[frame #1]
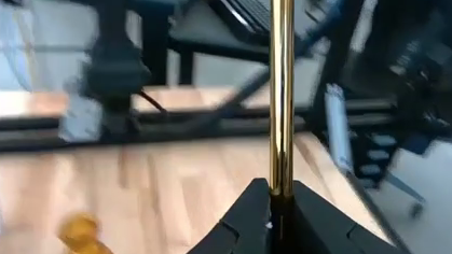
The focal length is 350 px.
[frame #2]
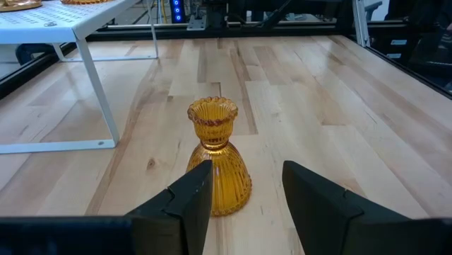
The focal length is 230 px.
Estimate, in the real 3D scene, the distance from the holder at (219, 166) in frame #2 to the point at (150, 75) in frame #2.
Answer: Estimated: 0.329 metres.
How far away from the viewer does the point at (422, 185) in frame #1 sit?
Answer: I'd estimate 1.975 metres.
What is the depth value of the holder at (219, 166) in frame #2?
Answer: Maybe 0.187 metres.
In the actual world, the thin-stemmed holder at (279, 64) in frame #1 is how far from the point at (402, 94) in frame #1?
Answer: It comes to 0.809 metres.
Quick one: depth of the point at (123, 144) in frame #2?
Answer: It's roughly 0.284 metres from the lens.
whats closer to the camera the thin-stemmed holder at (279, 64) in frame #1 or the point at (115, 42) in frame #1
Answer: The closer one is the thin-stemmed holder at (279, 64) in frame #1.
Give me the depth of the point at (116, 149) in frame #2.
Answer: It's 0.275 metres away.
